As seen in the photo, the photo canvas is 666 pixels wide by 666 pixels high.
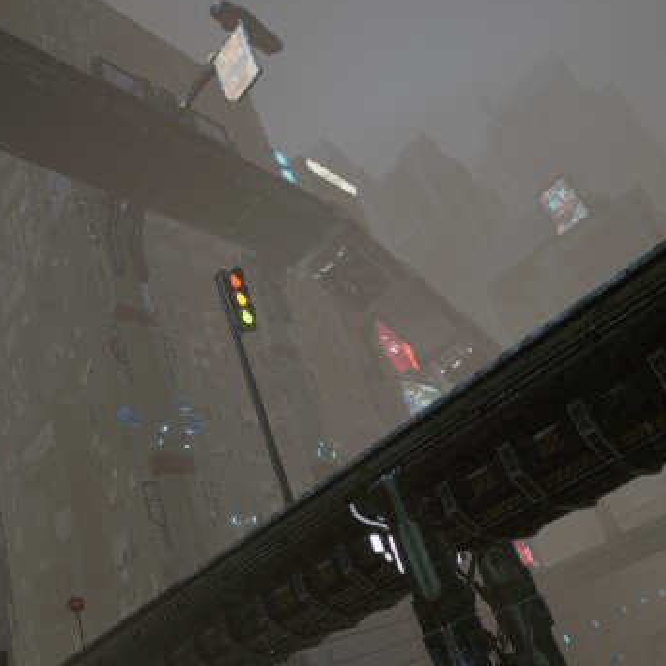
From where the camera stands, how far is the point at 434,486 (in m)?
10.5

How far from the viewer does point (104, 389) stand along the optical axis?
39.4 m

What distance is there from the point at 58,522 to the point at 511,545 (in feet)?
108

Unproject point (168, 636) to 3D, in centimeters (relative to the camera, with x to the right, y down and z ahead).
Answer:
(-394, 732, 1442)

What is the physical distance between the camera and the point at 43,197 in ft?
164

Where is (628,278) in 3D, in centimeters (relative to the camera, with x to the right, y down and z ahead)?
(400, -73, 809)

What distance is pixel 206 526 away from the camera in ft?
96.0

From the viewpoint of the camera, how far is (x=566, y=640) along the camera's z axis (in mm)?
36473

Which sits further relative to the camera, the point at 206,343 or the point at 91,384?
the point at 206,343

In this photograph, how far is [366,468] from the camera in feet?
36.3

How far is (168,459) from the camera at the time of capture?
30.3m

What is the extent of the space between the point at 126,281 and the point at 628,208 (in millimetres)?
57138

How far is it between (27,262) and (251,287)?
1770 centimetres

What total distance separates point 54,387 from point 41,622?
15.2 m

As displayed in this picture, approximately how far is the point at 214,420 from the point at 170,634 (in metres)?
30.0

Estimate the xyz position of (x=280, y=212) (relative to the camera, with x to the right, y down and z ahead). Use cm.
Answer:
(-317, -753, 4306)

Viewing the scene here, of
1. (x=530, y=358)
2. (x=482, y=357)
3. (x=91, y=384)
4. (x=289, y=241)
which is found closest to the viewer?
(x=530, y=358)

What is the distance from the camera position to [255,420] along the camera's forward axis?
4669 centimetres

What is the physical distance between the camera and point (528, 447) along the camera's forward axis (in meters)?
9.27

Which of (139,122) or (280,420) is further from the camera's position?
(280,420)

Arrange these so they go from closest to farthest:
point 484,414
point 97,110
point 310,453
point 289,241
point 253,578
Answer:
point 484,414 < point 253,578 < point 97,110 < point 310,453 < point 289,241

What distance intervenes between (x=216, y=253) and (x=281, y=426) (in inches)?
678
